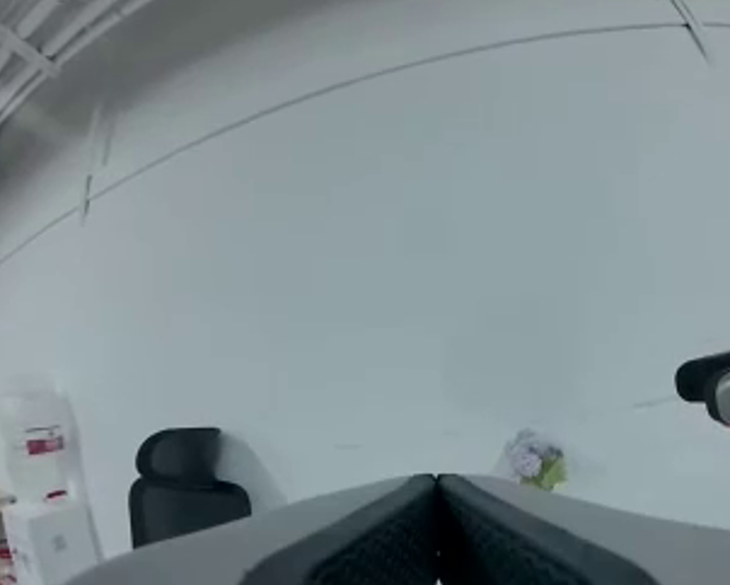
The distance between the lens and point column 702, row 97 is 67 cm.
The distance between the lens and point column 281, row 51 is 121 cm.
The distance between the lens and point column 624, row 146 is 74 cm.
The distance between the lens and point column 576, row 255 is 75 cm.
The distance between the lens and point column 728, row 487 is 52 cm.
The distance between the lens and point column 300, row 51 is 117 cm.
